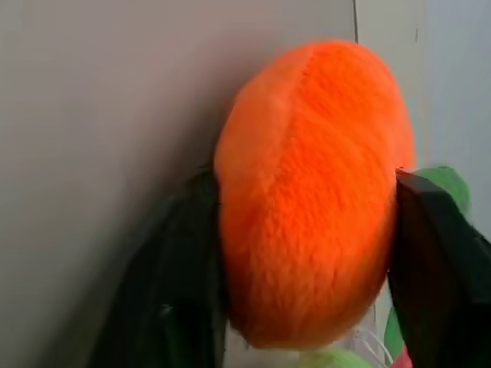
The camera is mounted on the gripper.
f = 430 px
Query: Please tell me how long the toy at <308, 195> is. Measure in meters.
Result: Maybe 0.062 m.
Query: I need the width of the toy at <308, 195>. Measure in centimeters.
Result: Around 3.3 cm across.
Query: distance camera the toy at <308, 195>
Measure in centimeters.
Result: Close to 7.2 cm.
